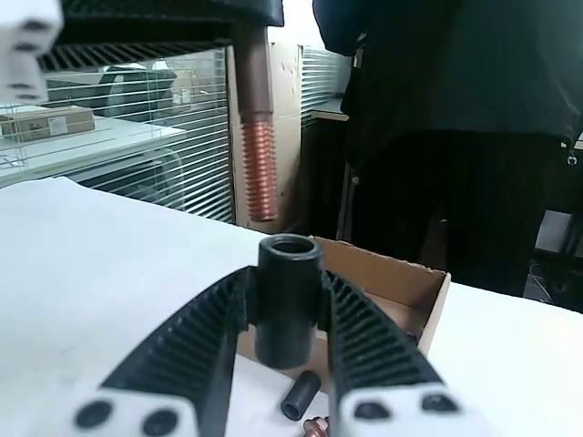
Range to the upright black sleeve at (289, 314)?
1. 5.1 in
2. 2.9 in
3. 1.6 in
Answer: 1. 5.1 in
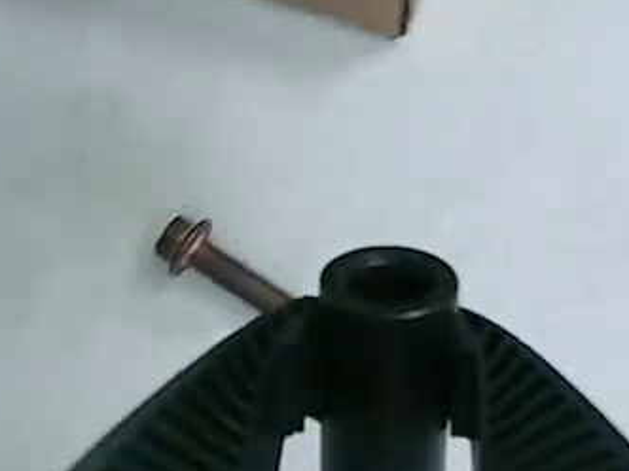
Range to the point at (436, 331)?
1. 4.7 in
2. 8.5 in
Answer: 1. 4.7 in
